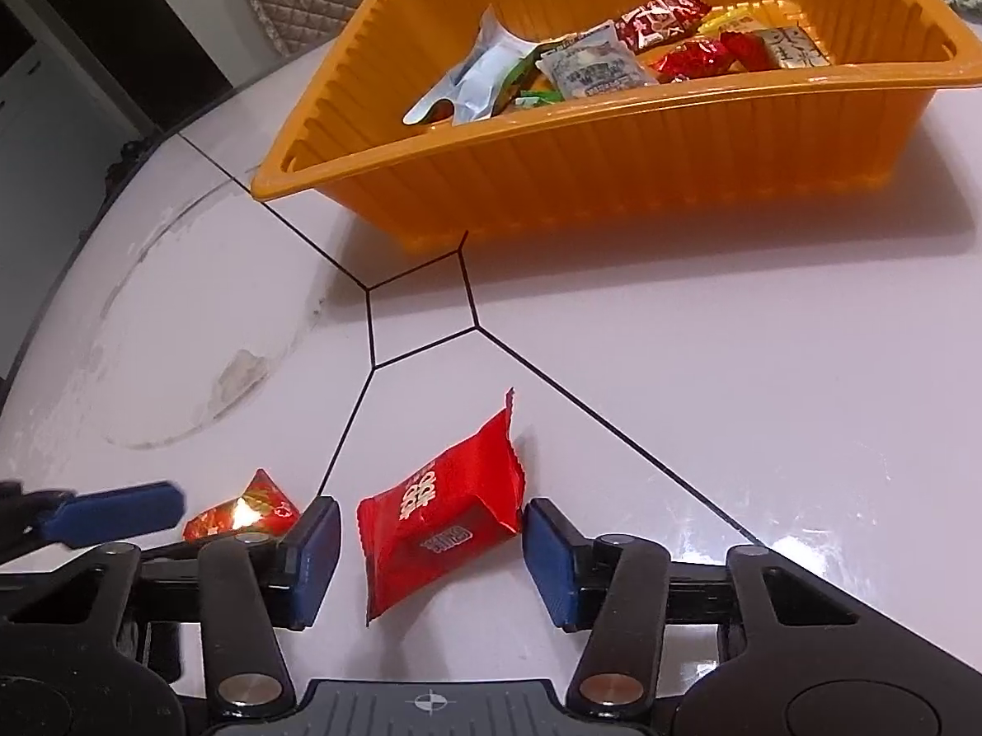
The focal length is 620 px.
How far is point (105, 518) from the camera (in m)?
0.189
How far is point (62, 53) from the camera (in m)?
2.359
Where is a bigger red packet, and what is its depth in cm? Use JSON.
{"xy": [456, 506], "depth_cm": 16.0}
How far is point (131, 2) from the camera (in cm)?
233.3
